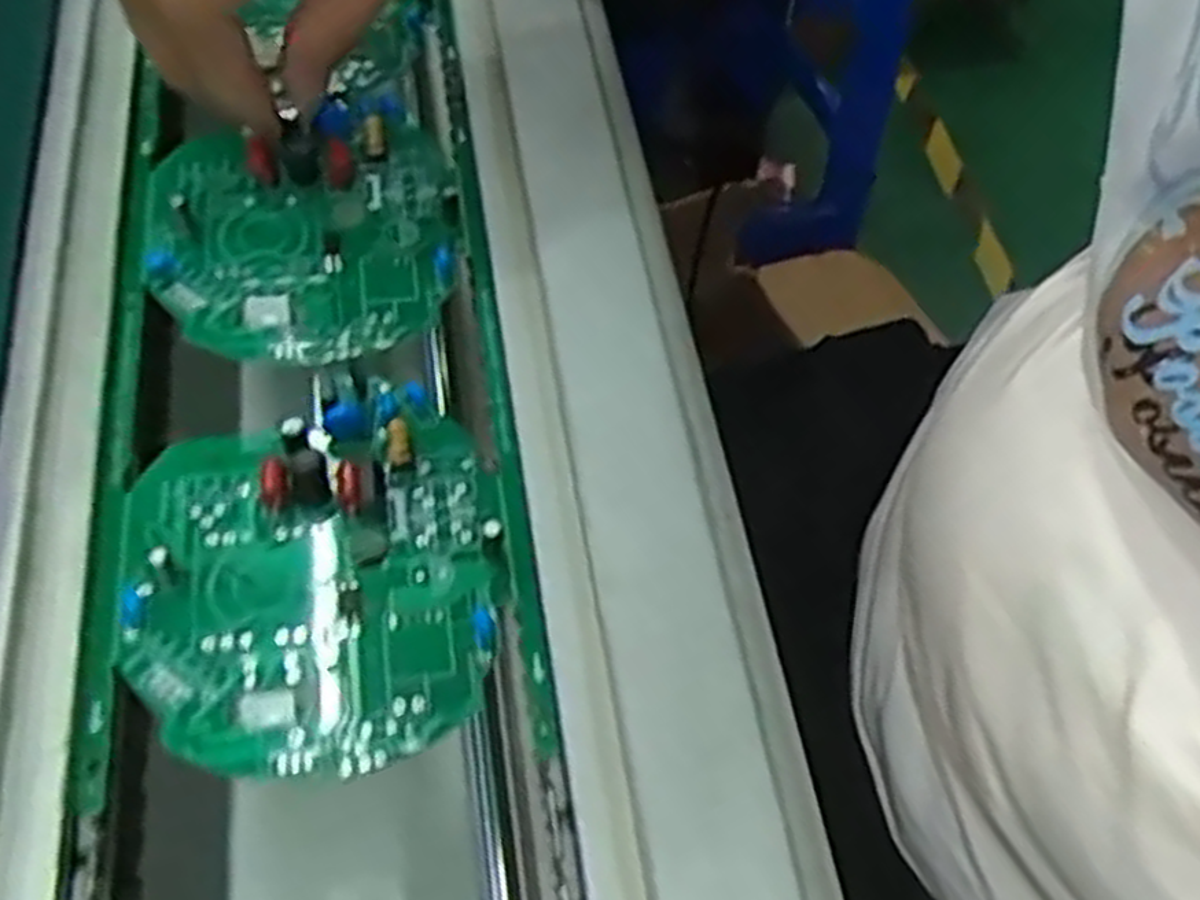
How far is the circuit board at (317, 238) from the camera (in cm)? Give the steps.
Endpoints: (142, 240), (455, 240)
True size ≈ 8.4 cm
Size in pixels = 455 − 142 = 313 px
Focal length ≈ 1070 px
Distance from the camera = focal length × true size / size in pixels = 1070 × 8.4 / 313 = 28.7 cm
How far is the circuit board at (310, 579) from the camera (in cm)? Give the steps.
Endpoints: (369, 380), (369, 773)
True size ≈ 8.7 cm
Size in pixels = 773 − 380 = 393 px
Distance from the camera = focal length × true size / size in pixels = 1070 × 8.7 / 393 = 23.7 cm
